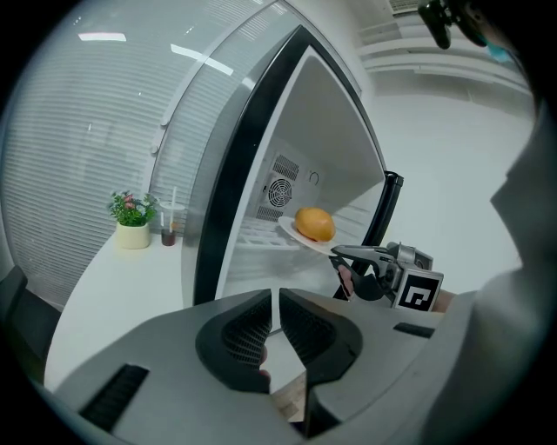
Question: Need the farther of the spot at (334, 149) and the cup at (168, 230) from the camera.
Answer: the cup at (168, 230)

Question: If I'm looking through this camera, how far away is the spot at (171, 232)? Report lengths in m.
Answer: ~0.417 m

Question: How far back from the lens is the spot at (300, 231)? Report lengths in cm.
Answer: ~26.6 cm

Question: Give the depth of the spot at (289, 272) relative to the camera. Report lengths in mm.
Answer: ~466 mm

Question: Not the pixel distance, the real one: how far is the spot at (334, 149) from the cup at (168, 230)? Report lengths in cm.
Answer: ~59.3 cm

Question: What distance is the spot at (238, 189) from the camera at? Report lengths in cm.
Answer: ~9.3 cm

